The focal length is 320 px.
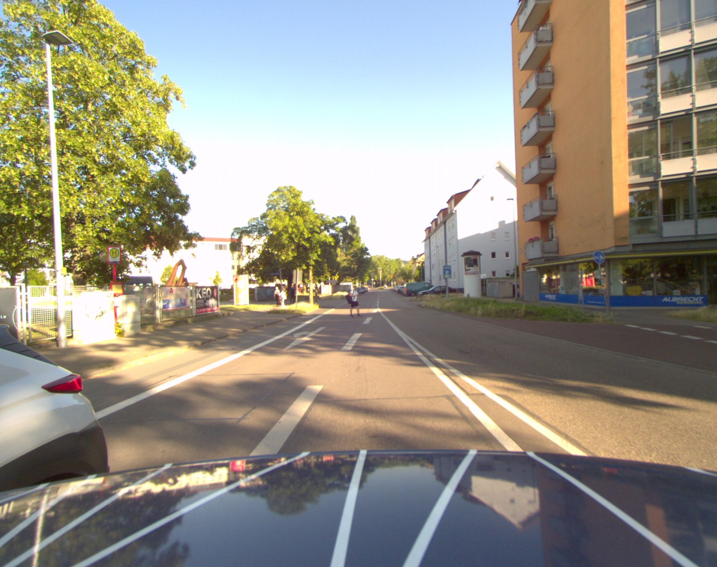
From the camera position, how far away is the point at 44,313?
908 centimetres

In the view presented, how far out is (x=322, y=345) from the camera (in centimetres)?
979

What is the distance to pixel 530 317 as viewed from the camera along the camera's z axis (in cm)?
1388

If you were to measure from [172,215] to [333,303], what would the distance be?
2133 centimetres

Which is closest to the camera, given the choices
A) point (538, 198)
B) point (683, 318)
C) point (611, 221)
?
point (683, 318)

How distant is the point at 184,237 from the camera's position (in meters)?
15.2

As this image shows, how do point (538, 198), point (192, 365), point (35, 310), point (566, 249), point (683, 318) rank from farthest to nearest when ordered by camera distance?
1. point (538, 198)
2. point (566, 249)
3. point (683, 318)
4. point (35, 310)
5. point (192, 365)

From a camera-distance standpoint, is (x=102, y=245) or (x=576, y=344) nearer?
(x=576, y=344)

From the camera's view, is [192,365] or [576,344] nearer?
[192,365]

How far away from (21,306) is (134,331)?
344 cm

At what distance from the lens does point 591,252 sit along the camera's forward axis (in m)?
17.8

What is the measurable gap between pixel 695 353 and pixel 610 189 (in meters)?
10.9

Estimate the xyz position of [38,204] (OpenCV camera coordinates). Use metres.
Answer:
(-11.28, -2.78, 11.66)

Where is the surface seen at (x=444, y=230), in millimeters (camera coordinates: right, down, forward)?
(15211, -9272, 57475)

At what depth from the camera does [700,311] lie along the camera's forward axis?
482 inches

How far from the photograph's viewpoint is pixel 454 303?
20246 millimetres

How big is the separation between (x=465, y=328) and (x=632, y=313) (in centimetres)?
928

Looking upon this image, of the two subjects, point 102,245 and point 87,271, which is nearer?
point 87,271

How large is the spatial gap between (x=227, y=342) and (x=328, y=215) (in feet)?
50.2

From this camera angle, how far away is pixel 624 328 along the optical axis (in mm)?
11067

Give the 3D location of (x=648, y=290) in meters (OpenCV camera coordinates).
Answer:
(16.78, 0.45, 18.51)

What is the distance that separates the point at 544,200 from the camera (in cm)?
2323

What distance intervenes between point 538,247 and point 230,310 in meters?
21.7
